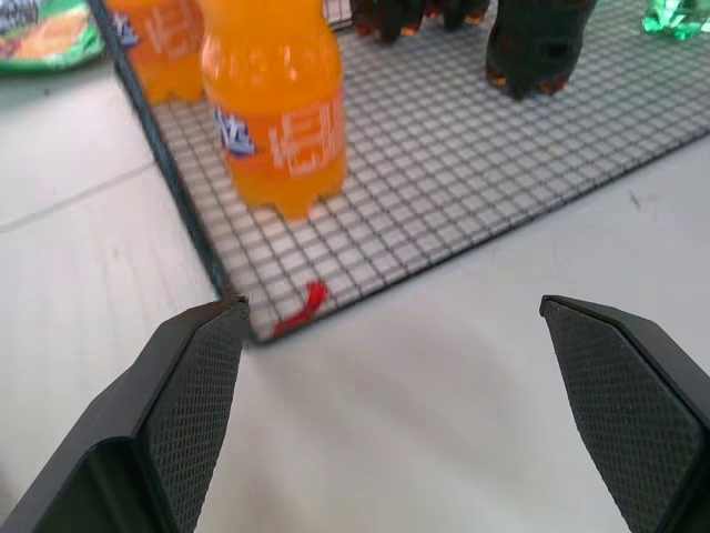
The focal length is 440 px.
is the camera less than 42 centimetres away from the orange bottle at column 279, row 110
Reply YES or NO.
YES

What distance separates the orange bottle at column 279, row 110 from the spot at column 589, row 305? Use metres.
~0.146 metres

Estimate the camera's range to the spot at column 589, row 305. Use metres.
~0.089 metres

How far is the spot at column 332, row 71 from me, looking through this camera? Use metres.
~0.191 metres

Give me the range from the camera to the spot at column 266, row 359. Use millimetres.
~185 millimetres

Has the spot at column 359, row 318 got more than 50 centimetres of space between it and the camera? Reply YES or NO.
NO

